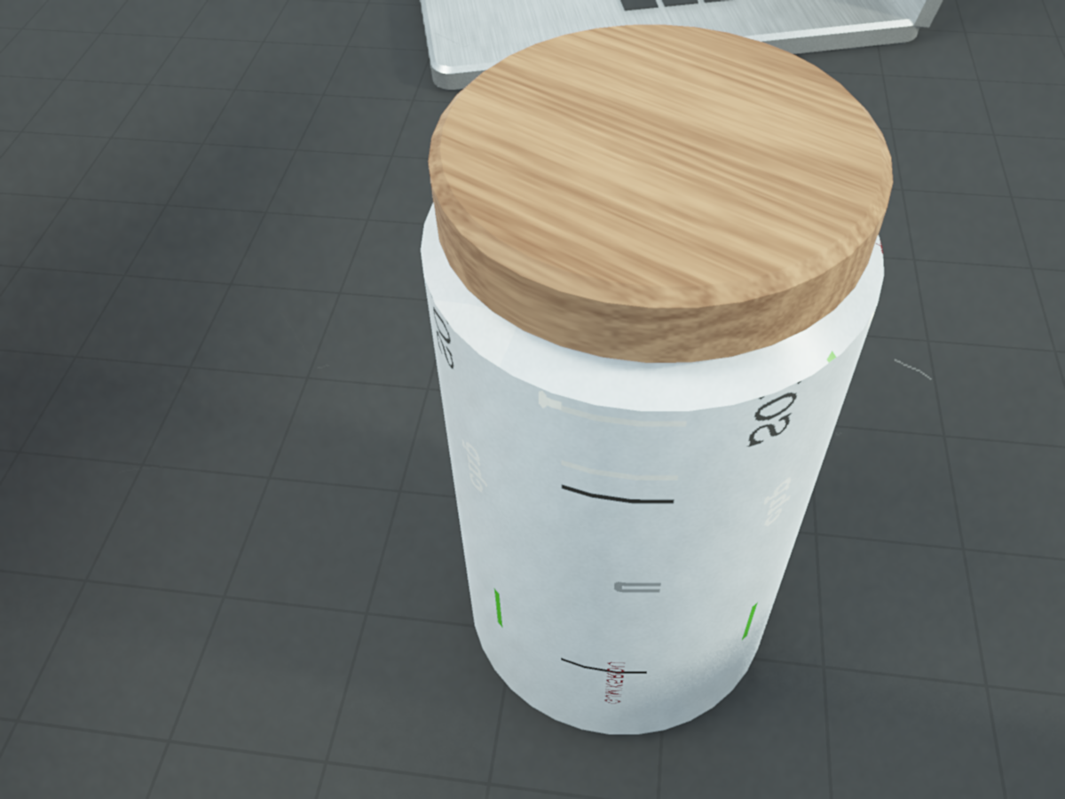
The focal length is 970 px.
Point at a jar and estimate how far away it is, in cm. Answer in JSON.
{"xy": [643, 350], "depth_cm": 13.6}
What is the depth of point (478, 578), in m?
0.22
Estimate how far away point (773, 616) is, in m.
0.26
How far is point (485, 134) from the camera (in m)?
0.15
